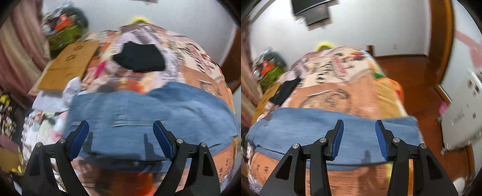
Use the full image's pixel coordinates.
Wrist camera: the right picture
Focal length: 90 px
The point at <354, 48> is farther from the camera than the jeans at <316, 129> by 41.4 cm.
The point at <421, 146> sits 6.2 cm from the camera.
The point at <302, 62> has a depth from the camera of 68.3 cm.
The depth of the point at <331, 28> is 110.4 cm.
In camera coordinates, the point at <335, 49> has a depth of 67.9 cm.
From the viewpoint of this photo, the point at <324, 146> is 6.9 cm away.
